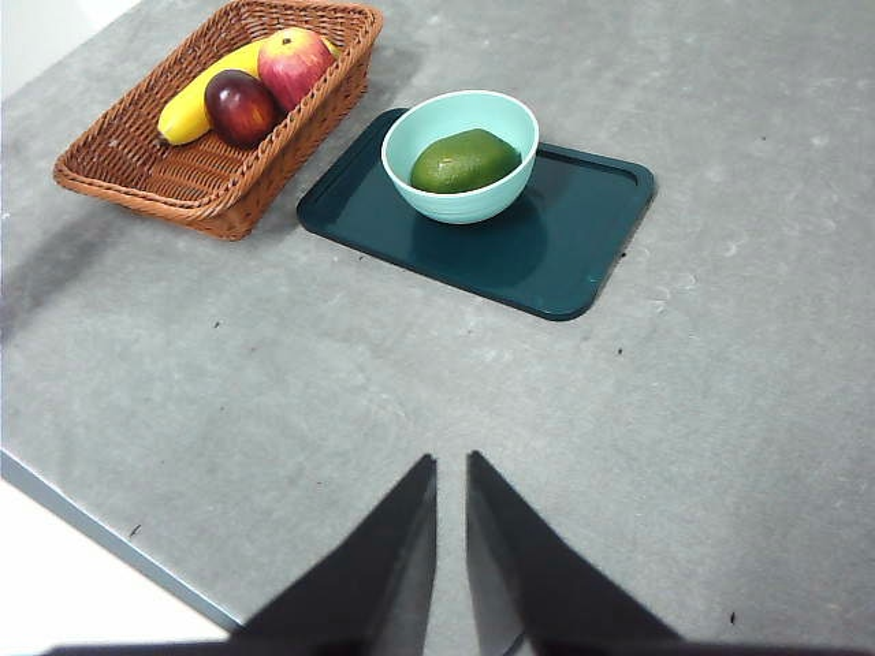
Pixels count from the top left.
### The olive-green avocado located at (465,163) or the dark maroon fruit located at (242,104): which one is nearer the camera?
Looks like the olive-green avocado.

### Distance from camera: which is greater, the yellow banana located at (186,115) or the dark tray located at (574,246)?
The farther one is the yellow banana.

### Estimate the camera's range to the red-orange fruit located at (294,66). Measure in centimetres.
Roughly 55 cm.

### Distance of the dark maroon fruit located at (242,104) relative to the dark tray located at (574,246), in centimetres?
The distance is about 31 cm.

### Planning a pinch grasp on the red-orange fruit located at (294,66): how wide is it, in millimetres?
Close to 66 mm.

